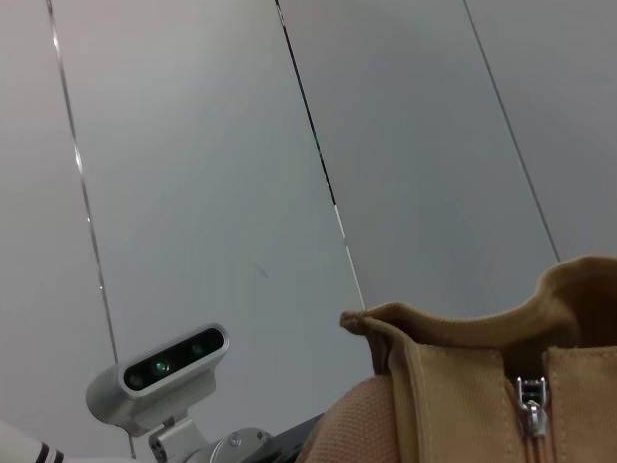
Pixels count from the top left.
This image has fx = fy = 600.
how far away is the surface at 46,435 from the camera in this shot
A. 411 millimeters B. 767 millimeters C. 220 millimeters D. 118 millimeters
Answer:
B. 767 millimeters
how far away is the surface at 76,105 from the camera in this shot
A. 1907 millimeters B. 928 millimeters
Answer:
B. 928 millimeters
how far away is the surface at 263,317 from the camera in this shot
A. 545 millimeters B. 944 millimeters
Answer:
B. 944 millimeters
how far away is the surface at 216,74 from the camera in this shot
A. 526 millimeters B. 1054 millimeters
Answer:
B. 1054 millimeters
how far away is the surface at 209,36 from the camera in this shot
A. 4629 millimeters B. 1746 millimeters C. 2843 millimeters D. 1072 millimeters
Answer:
D. 1072 millimeters
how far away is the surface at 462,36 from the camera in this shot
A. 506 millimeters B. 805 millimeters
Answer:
B. 805 millimeters
